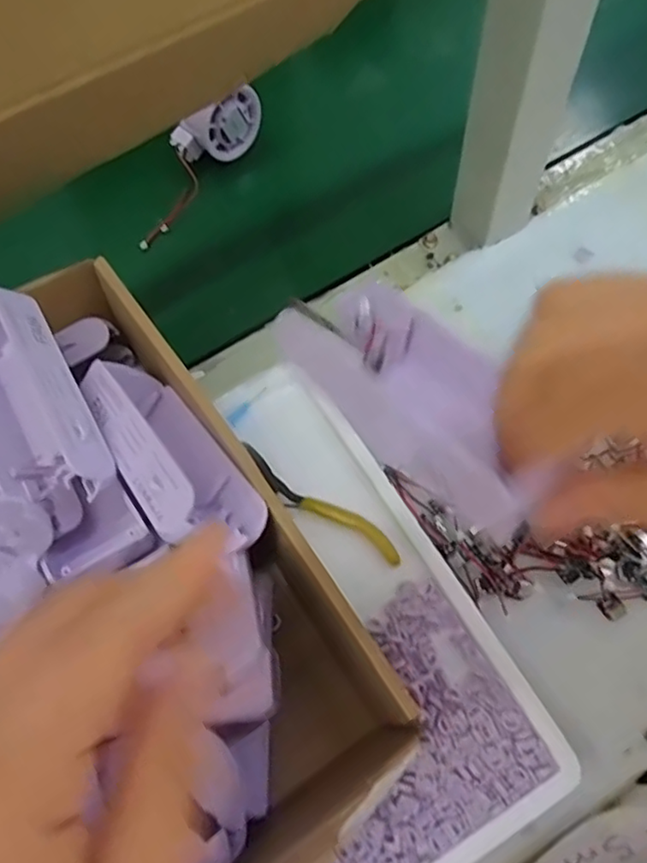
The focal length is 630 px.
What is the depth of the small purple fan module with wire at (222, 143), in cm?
51.9
